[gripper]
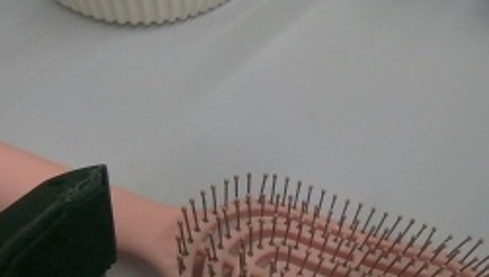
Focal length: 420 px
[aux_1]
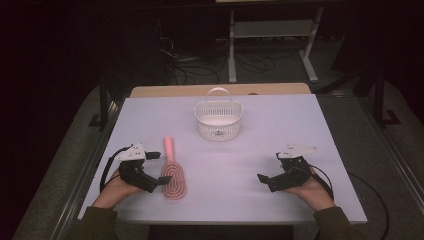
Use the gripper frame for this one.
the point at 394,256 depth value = 15.8 cm
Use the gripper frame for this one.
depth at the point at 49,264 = 6.9 cm
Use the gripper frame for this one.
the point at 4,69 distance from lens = 23.1 cm
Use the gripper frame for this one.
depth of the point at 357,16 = 27.9 cm
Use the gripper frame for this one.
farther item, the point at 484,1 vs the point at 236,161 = the point at 484,1
